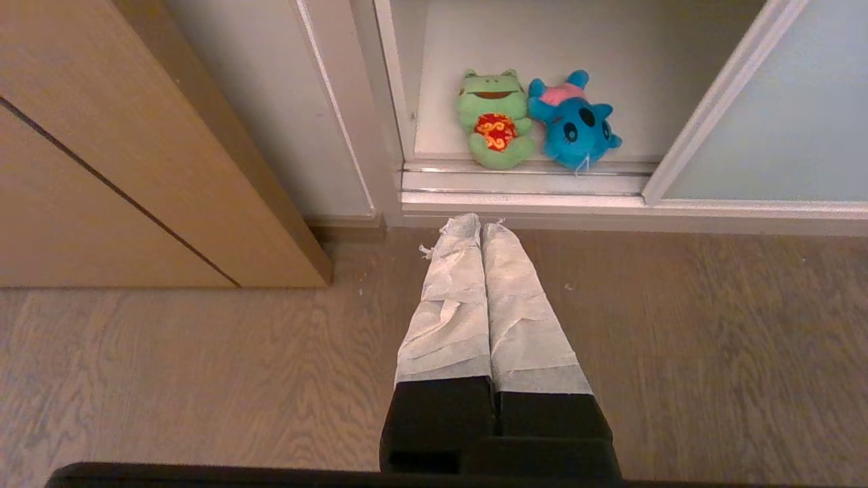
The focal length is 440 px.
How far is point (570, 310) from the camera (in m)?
0.740
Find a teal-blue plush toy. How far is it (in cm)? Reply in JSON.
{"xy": [580, 136], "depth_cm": 69.0}
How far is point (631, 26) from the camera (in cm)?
90.2
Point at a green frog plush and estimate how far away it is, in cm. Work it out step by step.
Location: (492, 99)
Edges: (485, 75), (506, 169)
Size in pixels = √((506 − 485)² + (169 − 75)²) = 96 px
True size ≈ 16.7 cm
Depth = focal length × true size ÷ size in pixels = 440 × 16.7 ÷ 96 = 76.5 cm
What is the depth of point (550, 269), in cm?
77.1
